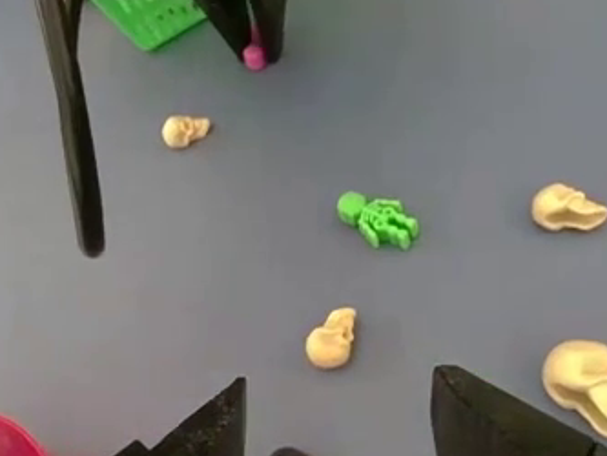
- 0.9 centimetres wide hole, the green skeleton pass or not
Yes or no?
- no
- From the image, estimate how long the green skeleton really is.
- approximately 3.3 centimetres
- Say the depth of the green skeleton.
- approximately 23.1 centimetres
